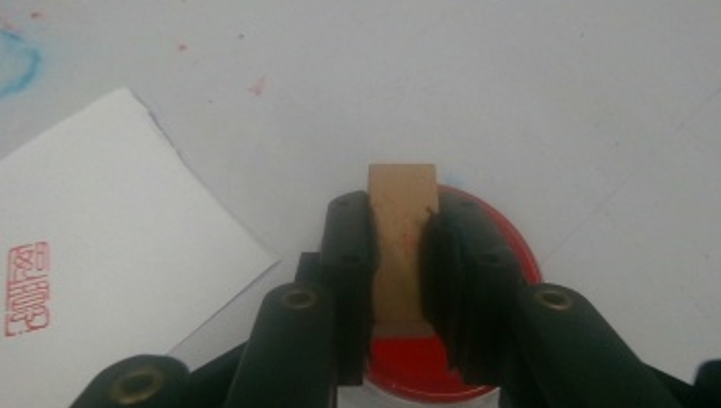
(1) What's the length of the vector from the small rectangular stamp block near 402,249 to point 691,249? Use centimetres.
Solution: 15.1
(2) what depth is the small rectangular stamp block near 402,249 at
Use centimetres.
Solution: 9.8
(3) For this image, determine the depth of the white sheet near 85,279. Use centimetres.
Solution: 15.3
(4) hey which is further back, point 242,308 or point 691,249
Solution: point 691,249
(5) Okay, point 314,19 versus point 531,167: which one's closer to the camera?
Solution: point 531,167
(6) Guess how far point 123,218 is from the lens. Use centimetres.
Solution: 16.5
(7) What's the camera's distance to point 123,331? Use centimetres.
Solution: 14.6
